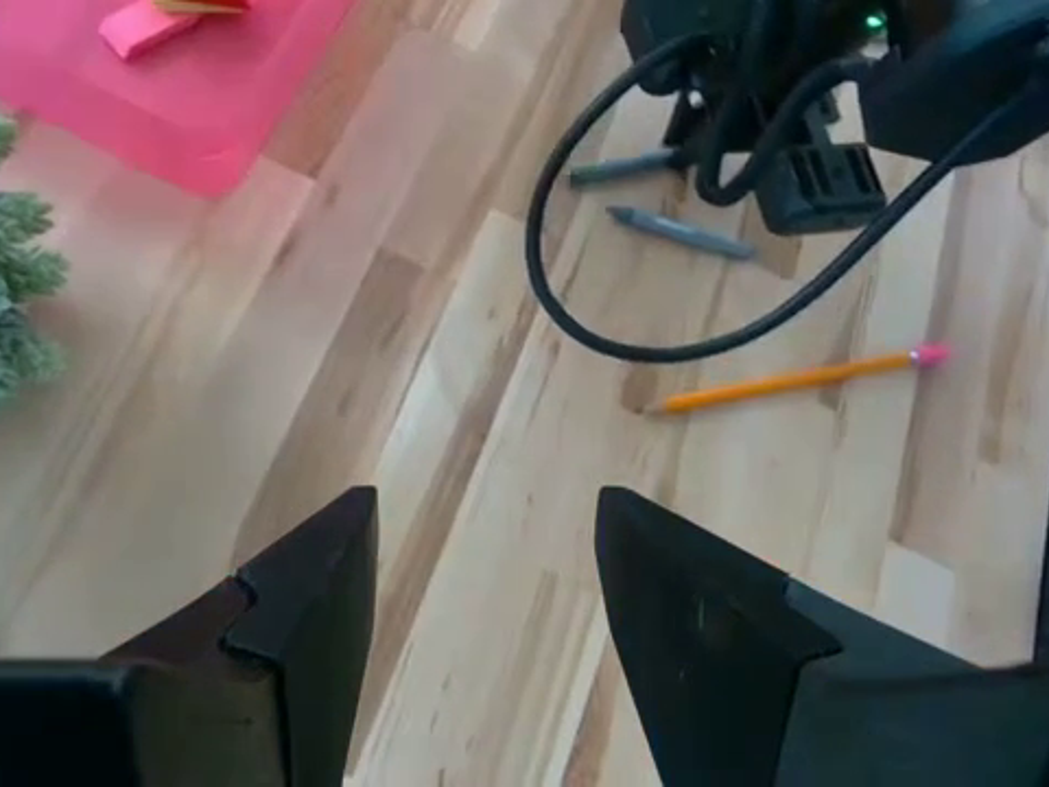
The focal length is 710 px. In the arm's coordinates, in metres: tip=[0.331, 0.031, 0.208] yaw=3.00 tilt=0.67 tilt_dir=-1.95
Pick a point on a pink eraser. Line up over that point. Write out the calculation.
Pink eraser: at (927, 357)
Going straight down, the gripper lands at: (370, 587)
Offset right in the image: about 0.314 m
Offset up in the image: about 0.127 m
Image right, in the arm's axes = (cos(yaw), sin(yaw)) = (cos(3.00), sin(3.00)) = (-0.990, 0.141)
Image up, in the arm's axes = (-sin(yaw), cos(yaw)) = (-0.141, -0.990)
Move = offset right * image right + offset up * image up = 0.314 * (-0.990, 0.141) + 0.127 * (-0.141, -0.990) = (-0.329, -0.081) m
New position = tip + move = (0.331, 0.031) + (-0.329, -0.081) = (0.002, -0.050) m
Length of the move = sqrt((-0.329)^2 + (-0.081)^2) = 0.339 m
Lined up to begin with (within 0.02 m)? 0.339 >= 0.02, so no
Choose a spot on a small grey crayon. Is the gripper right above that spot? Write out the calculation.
Small grey crayon: at (632, 217)
Going straight down, the gripper lands at: (370, 587)
Offset right in the image: about 0.140 m
Offset up in the image: about 0.198 m
Image right, in the arm's axes = (cos(yaw), sin(yaw)) = (cos(3.00), sin(3.00)) = (-0.990, 0.141)
Image up, in the arm's axes = (-sin(yaw), cos(yaw)) = (-0.141, -0.990)
Move = offset right * image right + offset up * image up = 0.140 * (-0.990, 0.141) + 0.198 * (-0.141, -0.990) = (-0.167, -0.176) m
New position = tip + move = (0.331, 0.031) + (-0.167, -0.176) = (0.164, -0.145) m
Length of the move = sqrt((-0.167)^2 + (-0.176)^2) = 0.243 m
Lined up (within 0.02 m)? 0.243 >= 0.02, so no
